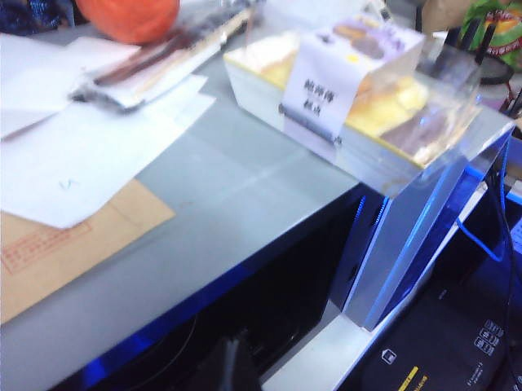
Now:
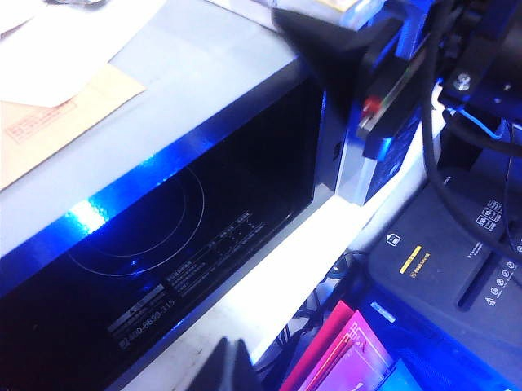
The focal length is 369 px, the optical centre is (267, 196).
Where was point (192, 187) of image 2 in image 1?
hidden
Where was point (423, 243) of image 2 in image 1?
[420, 363]
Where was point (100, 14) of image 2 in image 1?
[131, 120]
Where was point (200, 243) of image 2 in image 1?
[188, 363]
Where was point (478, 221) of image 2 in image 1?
[476, 344]
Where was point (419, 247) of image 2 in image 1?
[416, 368]
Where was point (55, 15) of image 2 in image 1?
[80, 115]
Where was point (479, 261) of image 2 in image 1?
[479, 389]
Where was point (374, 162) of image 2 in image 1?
[394, 287]
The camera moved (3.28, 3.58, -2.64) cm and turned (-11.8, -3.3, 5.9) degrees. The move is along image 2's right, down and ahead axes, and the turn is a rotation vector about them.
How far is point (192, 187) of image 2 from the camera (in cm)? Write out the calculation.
Match in image 1: hidden, so can't triangulate
Depth by eye ≈ 43.7 cm
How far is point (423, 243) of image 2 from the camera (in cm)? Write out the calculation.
Match in image 1: (420, 363)
Lens distortion: small
Without the rotation = (420, 363) rotated by (11.8, 3.3, -5.9) degrees = (447, 265)
Disparity in x = 447 - 423 = 24 px
Pixels from centre = 447 - 267 = 180 px
Depth = (focal length × move right - pixels from centre × move ahead) / disparity = (369 × 3.28 - 180 × (-2.64)) / 24 = (1210.32 - (-475.2)) / 24 = 1685.52 / 24 = 70.2 cm
